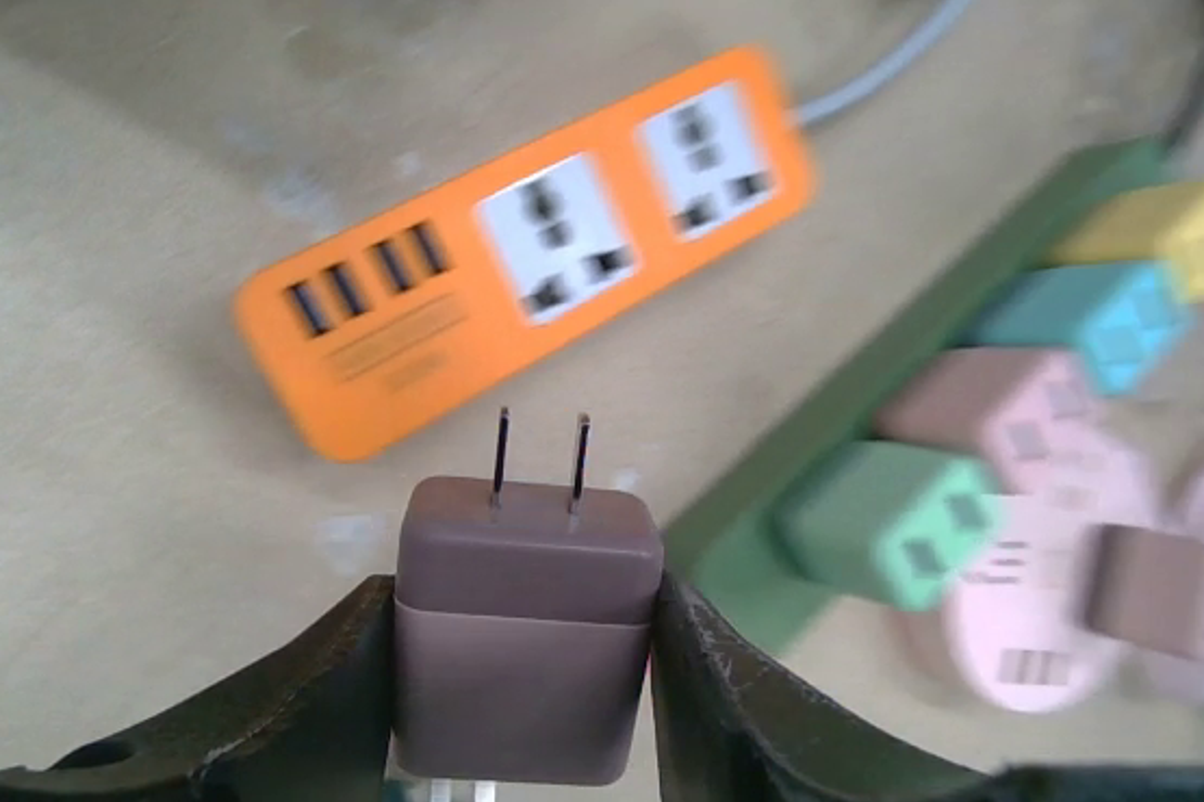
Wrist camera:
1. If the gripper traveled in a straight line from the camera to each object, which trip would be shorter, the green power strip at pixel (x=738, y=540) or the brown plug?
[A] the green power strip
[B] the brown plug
B
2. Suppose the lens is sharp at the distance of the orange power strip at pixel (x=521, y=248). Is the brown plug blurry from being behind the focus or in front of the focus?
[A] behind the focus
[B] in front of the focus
B
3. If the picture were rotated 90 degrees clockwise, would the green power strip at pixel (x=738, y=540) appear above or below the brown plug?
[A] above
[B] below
B
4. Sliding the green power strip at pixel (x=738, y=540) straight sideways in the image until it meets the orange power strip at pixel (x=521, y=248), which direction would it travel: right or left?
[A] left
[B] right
A
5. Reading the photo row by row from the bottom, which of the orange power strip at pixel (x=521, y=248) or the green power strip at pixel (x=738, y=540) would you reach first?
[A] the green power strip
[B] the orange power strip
A
